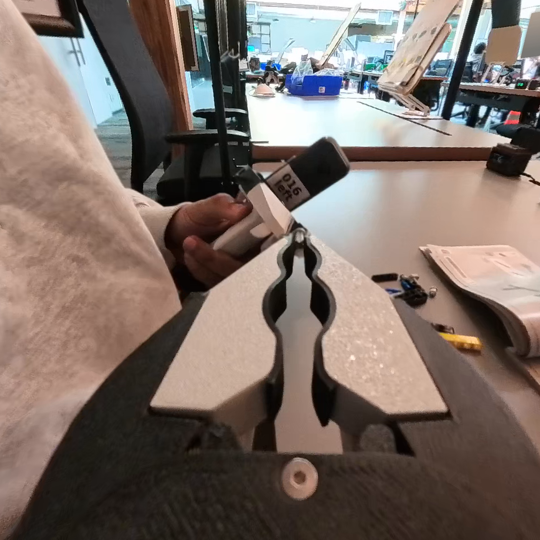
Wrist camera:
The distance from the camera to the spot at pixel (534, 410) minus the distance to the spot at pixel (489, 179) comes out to -41.4 cm.
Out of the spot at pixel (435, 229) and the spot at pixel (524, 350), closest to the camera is the spot at pixel (524, 350).
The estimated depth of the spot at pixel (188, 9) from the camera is 166.9 cm.
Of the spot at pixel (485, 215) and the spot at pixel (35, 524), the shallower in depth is the spot at pixel (35, 524).
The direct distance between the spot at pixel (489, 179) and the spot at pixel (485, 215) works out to 21.8 cm.
